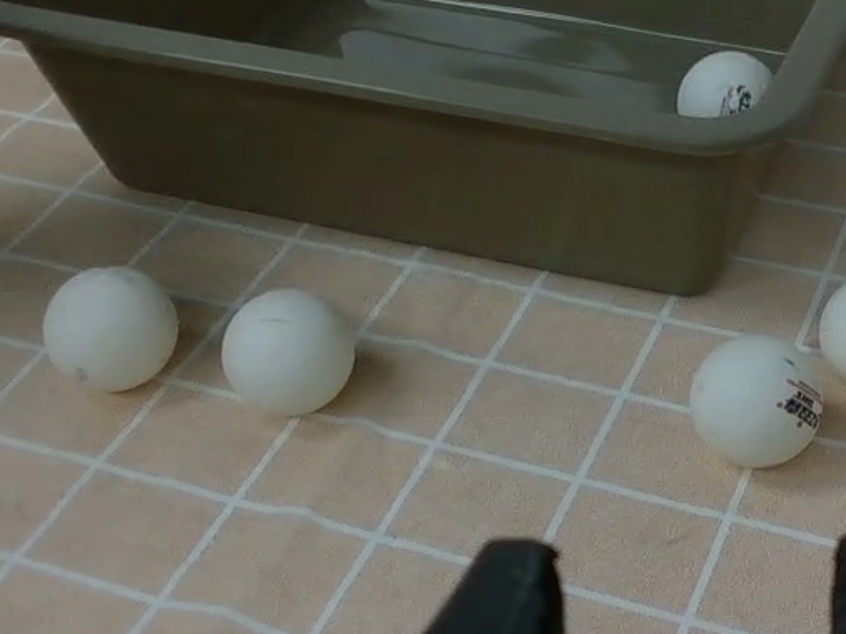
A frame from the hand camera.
The real-world width of the ball at 760,383 is close to 1.5 in.
The distance between the camera and the ball at 760,383 comes out to 17.5 in.
